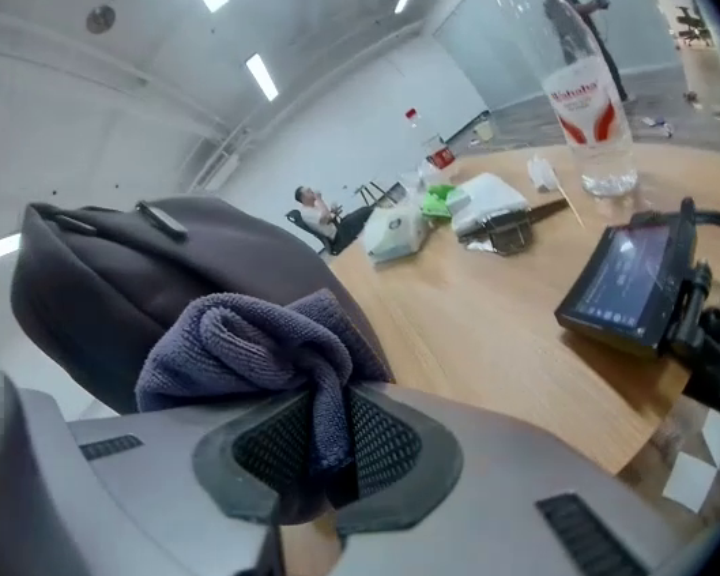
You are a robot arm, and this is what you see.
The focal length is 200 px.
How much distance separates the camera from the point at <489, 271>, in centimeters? 25.5 centimeters, roughly.
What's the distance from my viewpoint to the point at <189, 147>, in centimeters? The camera is 250.4 centimeters from the point at <189, 147>.
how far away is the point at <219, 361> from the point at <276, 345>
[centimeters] Around 2.7 centimeters, point to point.
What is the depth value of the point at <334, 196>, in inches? I'd say 167.6 inches.
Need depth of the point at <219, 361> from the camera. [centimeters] 7.5 centimeters from the camera.
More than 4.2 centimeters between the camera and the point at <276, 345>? Yes
